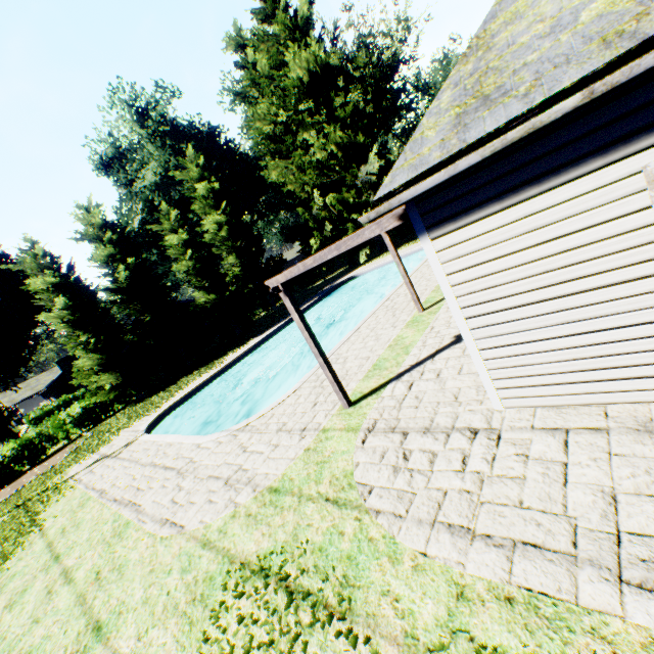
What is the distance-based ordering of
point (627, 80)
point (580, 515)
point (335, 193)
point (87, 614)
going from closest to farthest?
point (627, 80) → point (580, 515) → point (87, 614) → point (335, 193)

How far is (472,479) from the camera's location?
3.96m

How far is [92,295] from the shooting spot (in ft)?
69.6

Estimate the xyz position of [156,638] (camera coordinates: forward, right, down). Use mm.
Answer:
(4133, -2150, 3933)

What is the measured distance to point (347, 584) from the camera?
3.55 m

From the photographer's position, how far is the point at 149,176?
32438mm

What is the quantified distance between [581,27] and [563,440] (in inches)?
161

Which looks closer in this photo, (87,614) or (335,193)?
(87,614)

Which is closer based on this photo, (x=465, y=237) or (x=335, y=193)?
(x=465, y=237)

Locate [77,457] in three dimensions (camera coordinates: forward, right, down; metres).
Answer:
(15.88, -12.14, 6.33)

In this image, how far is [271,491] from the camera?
5.76 meters

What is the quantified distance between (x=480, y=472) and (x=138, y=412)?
1944cm

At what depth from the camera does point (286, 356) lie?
883 inches

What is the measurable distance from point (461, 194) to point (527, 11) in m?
1.87

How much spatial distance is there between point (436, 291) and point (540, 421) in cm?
796

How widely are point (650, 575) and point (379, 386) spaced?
5.04m

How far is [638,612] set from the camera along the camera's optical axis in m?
2.31

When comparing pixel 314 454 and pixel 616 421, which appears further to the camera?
pixel 314 454

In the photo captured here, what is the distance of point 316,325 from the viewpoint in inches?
989

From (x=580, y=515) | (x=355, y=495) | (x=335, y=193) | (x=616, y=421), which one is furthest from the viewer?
(x=335, y=193)

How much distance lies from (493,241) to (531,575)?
10.8 feet

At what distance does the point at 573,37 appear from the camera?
2863mm

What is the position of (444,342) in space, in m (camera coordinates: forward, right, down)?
(7.70, 2.76, 0.37)
